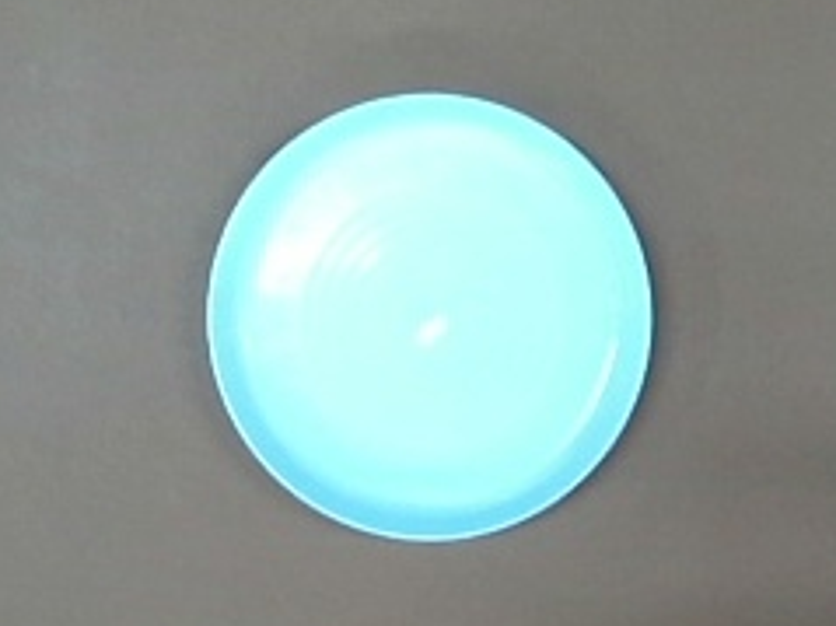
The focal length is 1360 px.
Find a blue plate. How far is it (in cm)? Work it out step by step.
Location: (431, 292)
Edge pixels: (208, 318), (652, 318)
Span in the image = 652 − 208 = 444 px
Real span ≈ 18.7 cm
Distance = focal length × real span ÷ span in the image = 1360 × 18.7 ÷ 444 = 57.3 cm
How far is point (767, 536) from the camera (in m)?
0.593
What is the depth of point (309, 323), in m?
0.580
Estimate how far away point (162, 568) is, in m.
0.596
